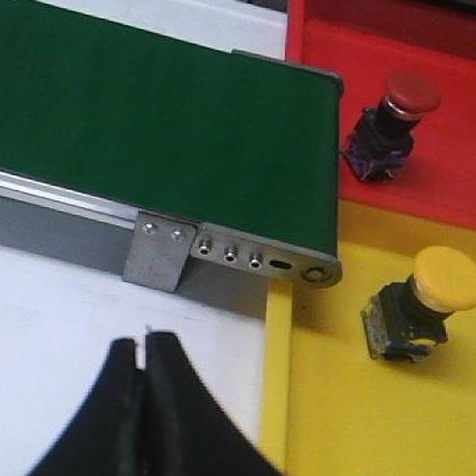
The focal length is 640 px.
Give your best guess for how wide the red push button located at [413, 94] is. I'd say 34 millimetres.
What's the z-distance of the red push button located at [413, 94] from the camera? Roughly 424 millimetres.
